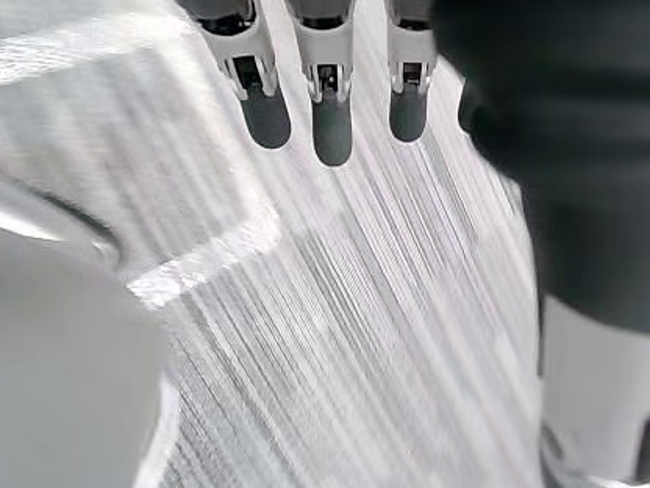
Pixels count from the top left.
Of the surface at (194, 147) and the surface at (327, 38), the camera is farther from the surface at (194, 147).
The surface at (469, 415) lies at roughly 30.2 in from the camera.
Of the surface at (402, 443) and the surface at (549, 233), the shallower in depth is the surface at (549, 233).
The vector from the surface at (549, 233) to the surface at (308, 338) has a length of 22.9 in.
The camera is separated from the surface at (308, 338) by 24.9 in.
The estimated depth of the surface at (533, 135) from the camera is 2.4 in.
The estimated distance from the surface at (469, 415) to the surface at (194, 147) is 23.1 in.
